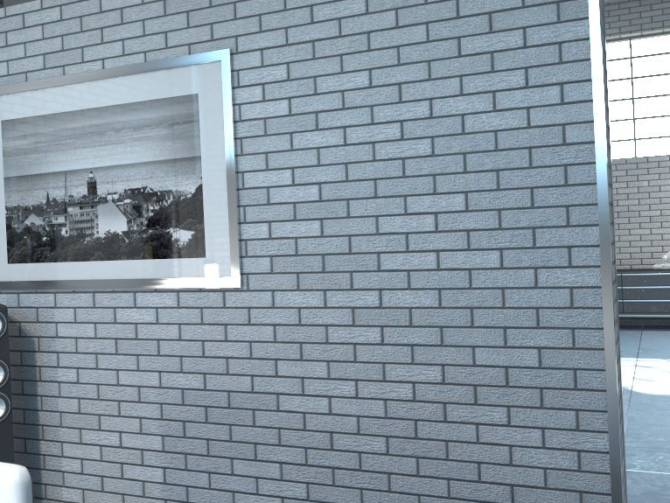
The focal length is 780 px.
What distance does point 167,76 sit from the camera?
3364 mm

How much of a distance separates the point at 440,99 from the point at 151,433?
194 cm

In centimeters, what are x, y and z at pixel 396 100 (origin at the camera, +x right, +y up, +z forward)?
(24, 58, 299)

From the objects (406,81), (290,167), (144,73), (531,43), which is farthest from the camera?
(144,73)

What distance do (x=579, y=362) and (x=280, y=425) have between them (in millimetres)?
1227

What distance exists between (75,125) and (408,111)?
1614 millimetres

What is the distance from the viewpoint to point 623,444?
2995 mm

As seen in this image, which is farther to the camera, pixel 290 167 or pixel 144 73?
pixel 144 73

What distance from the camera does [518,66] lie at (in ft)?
9.22

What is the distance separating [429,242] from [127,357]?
1.52 metres

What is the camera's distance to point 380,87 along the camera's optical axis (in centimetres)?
301

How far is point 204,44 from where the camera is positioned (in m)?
3.30

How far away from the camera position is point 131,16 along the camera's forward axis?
3443mm

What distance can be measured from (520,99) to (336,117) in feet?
2.35

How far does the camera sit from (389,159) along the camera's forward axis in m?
3.01

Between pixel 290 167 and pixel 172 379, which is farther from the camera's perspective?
pixel 172 379

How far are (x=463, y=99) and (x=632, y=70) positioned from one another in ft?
25.0

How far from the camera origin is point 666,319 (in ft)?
30.9

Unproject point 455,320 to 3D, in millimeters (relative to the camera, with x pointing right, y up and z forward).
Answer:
(449, -258, 2941)

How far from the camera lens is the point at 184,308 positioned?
340 cm

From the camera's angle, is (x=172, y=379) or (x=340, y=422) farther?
(x=172, y=379)

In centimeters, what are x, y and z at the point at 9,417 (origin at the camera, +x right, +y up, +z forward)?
(-150, -76, 352)

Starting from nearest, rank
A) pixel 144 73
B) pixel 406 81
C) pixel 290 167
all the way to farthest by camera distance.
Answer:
pixel 406 81 → pixel 290 167 → pixel 144 73
